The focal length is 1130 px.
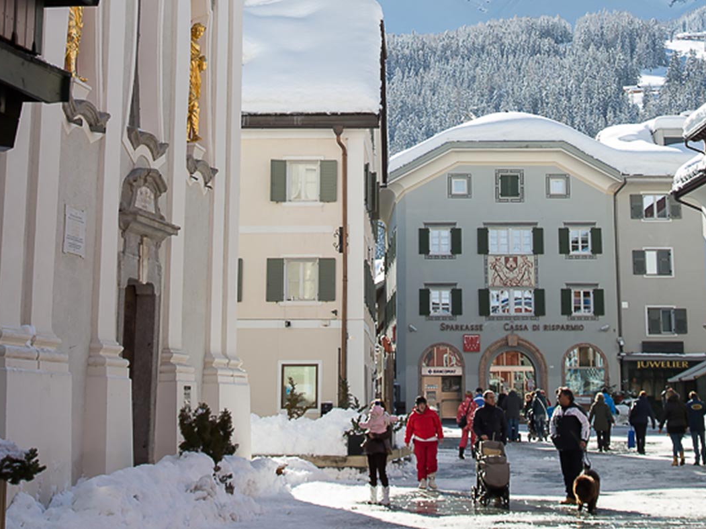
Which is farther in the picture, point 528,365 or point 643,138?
point 643,138

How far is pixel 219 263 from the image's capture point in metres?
18.8

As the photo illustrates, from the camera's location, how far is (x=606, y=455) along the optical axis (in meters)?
27.1

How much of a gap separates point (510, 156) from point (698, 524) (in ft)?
145

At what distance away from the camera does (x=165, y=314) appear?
53.6 feet

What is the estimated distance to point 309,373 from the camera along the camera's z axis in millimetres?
29909

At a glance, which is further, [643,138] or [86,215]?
[643,138]

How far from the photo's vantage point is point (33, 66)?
18.6 ft

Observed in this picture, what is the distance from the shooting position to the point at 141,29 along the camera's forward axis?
52.3 feet

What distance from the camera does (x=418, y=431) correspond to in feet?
56.6

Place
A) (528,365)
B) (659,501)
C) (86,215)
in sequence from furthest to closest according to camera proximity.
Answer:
(528,365)
(659,501)
(86,215)

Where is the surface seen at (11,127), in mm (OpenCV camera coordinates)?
(-1792, -722, 5976)

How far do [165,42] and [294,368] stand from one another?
48.1ft

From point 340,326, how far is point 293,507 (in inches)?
612

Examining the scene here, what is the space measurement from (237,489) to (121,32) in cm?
604

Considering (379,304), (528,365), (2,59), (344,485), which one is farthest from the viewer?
(379,304)

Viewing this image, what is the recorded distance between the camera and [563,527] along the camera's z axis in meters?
12.3

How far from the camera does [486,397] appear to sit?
18.4 meters

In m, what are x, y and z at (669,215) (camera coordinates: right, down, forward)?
(15.61, -2.44, 55.14)

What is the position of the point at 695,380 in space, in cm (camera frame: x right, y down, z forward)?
(1572, 535, 5123)

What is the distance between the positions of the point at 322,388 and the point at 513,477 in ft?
32.3

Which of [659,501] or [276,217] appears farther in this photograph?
[276,217]

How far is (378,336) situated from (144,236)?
3289 cm
